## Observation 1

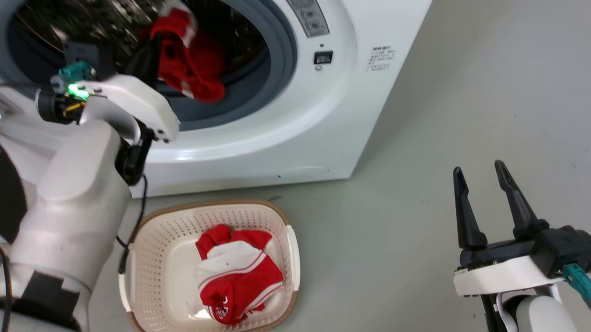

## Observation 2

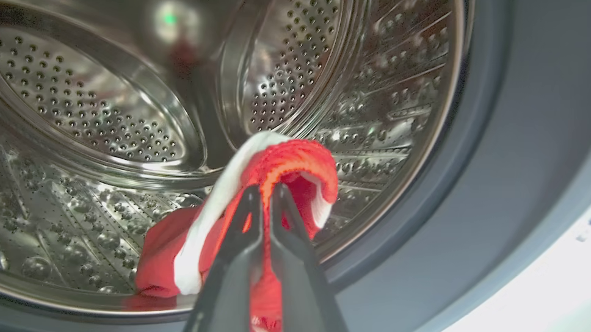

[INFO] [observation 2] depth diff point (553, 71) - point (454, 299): -5.9 cm.
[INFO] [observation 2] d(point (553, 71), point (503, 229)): 8.9 cm.
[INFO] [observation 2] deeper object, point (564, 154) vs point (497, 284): Point (497, 284).
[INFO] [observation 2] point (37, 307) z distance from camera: 16.2 cm.
